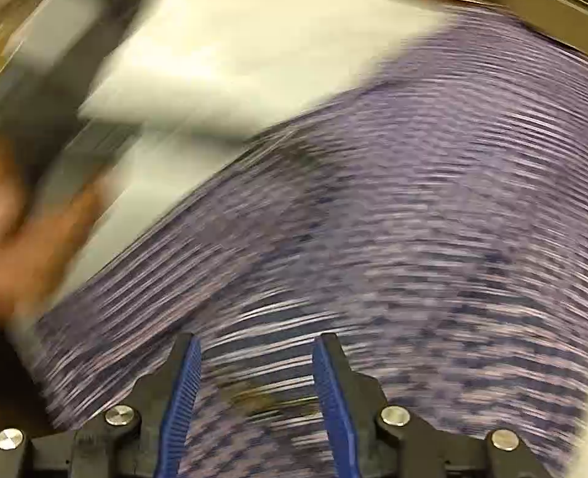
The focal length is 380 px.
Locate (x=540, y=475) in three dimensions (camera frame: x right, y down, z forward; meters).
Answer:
(0.055, 0.049, 0.058)

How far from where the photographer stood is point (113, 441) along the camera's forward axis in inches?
2.58

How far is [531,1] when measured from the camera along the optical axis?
1036 millimetres

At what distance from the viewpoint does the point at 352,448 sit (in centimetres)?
7.4

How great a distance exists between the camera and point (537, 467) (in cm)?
6.0

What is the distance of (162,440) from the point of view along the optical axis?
7.2 cm

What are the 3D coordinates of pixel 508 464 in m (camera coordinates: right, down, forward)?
(0.048, 0.047, 0.062)

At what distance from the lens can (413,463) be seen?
6.4cm

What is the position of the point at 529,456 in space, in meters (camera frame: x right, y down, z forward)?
(0.054, 0.047, 0.063)

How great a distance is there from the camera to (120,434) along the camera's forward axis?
0.068 m

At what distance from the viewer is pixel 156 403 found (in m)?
0.082

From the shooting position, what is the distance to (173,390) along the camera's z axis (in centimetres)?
8.7
